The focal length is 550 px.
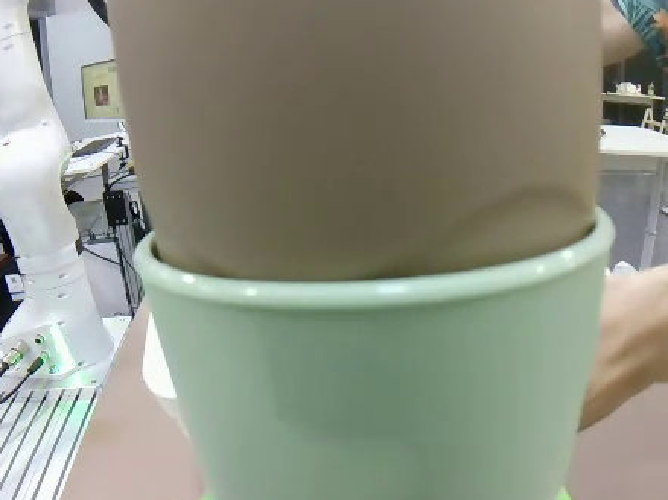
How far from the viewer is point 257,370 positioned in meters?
0.066

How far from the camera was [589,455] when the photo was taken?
409 millimetres

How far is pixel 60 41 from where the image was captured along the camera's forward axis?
18.355ft

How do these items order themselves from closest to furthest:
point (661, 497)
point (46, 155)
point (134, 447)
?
point (661, 497) → point (134, 447) → point (46, 155)

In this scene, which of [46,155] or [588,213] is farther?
[46,155]

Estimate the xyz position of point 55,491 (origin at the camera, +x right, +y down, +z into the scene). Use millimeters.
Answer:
(-357, 299, 580)

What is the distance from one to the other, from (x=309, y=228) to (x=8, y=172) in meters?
0.791

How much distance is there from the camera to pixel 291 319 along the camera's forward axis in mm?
62

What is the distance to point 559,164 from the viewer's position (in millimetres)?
64

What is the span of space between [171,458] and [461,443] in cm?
44.2

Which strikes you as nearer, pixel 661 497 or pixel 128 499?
pixel 661 497

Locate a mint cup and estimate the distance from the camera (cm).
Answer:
(373, 418), 6.5 cm

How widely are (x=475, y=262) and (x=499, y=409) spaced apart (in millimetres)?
20

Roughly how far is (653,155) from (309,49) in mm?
2108

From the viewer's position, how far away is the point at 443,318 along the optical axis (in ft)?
0.198

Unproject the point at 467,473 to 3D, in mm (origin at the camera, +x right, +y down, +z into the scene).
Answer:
(18, 31, 69)

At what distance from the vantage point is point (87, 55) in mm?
5487

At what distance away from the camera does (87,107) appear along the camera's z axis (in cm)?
322.9
